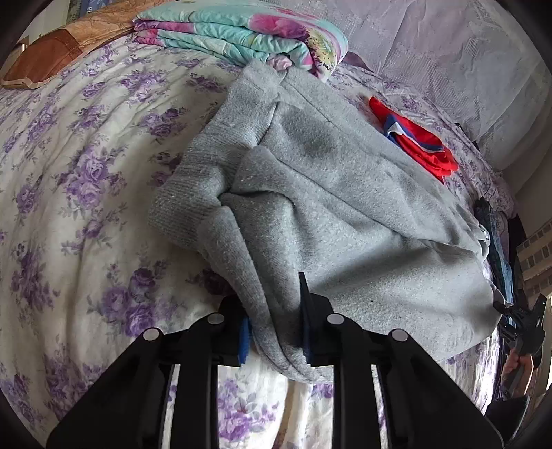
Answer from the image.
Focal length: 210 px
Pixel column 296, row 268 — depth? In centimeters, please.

10.8 centimeters.

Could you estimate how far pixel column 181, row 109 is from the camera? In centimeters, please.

18.4 centimeters.

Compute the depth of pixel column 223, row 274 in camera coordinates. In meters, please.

0.092 meters.

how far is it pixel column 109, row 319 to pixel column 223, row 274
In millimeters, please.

79 millimeters.

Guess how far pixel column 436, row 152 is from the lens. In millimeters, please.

372 millimeters.

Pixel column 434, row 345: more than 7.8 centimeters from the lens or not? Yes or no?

Yes.

